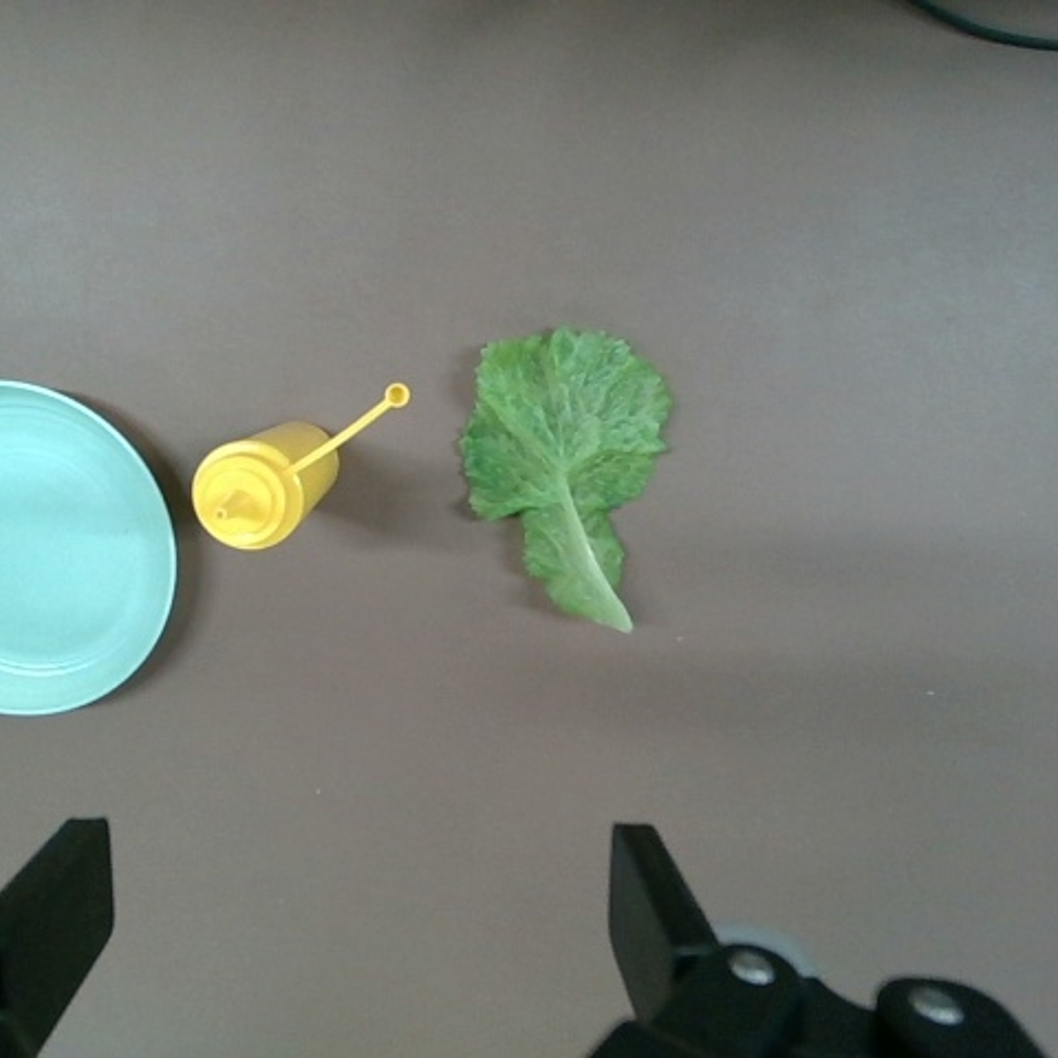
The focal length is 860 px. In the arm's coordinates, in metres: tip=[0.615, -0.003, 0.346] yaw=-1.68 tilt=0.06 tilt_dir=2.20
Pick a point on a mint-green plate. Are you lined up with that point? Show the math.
Mint-green plate: at (7, 545)
Spot straight below the gripper: (426, 542)
Error right in the picture ≈ -0.251 m
Error up in the picture ≈ 0.000 m
Picture right, in the arm's axes = (cos(yaw), sin(yaw)) = (cos(-1.68), sin(-1.68)) = (-0.109, -0.994)
Picture up, in the arm's axes = (-sin(yaw), cos(yaw)) = (0.994, -0.109)
Move = error right * picture right + error up * picture up = -0.251 * (-0.109, -0.994) + 0.000 * (0.994, -0.109) = (0.027, 0.249) m
Goal = tip + move = (0.615, -0.003) + (0.027, 0.249) = (0.642, 0.246) m
Distance to move = sqrt(0.027^2 + 0.249^2) = 0.250 m
Lined up (within 0.02 m)? 0.250 >= 0.02, so no
